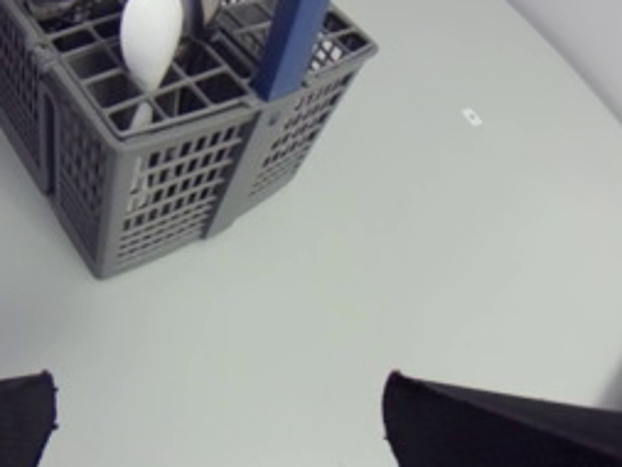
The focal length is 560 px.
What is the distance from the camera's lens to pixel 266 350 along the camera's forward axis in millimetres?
294

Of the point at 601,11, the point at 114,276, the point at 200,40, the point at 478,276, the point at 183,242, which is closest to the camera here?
the point at 200,40

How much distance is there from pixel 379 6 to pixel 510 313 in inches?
12.69

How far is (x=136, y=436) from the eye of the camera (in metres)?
0.245

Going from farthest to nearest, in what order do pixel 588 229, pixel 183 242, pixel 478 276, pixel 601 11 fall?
pixel 601 11 > pixel 588 229 > pixel 478 276 > pixel 183 242

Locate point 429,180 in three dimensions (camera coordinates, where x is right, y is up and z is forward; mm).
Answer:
(89, 39, 412)

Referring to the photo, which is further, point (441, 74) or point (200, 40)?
point (441, 74)

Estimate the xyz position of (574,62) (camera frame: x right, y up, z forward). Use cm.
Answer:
(34.5, 21.7, 64.3)

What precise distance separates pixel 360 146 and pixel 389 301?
0.121 meters

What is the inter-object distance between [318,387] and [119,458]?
4.40 inches

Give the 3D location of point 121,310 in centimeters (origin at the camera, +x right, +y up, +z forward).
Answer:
(-9.7, -4.0, 27.4)

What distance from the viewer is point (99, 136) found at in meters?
0.181

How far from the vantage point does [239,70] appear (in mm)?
225

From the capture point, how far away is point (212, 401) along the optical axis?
0.882ft

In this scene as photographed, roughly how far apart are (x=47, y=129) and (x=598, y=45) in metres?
0.639

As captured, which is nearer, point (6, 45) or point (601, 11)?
point (6, 45)

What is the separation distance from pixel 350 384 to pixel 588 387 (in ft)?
0.664

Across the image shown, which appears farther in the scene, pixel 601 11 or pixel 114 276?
pixel 601 11

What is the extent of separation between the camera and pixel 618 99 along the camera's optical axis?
617 mm

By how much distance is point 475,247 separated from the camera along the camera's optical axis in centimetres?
39.4

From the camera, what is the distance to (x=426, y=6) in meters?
0.561

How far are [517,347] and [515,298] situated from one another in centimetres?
3.8

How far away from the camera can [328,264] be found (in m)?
0.338
